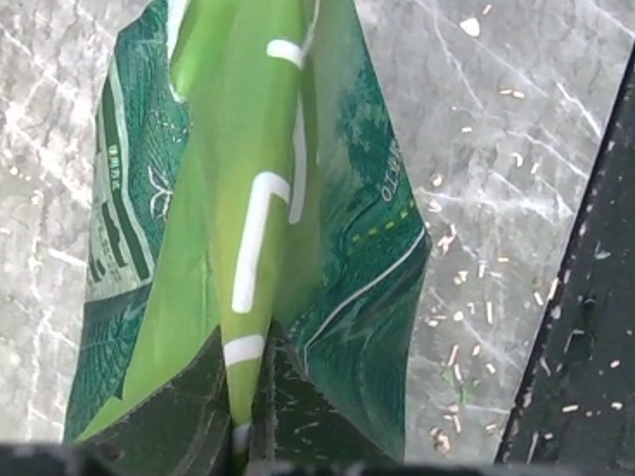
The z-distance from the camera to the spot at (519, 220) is 29.9 cm.
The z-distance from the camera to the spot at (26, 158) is 31.4 cm.
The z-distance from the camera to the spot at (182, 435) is 8.3 cm.
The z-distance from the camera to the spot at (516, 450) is 27.3 cm.
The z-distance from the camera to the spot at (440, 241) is 29.7 cm.
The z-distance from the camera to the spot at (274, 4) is 11.3 cm.
